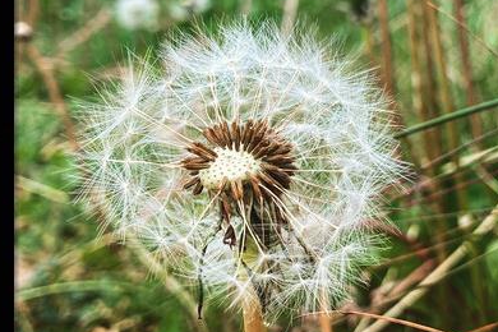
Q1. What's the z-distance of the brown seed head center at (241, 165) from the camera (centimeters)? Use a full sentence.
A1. Looking through the camera, the brown seed head center at (241, 165) is about 16.1 cm away.

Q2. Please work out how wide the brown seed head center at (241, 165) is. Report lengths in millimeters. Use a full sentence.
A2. A gripper closing on the brown seed head center at (241, 165) needs an opening of about 15 mm.

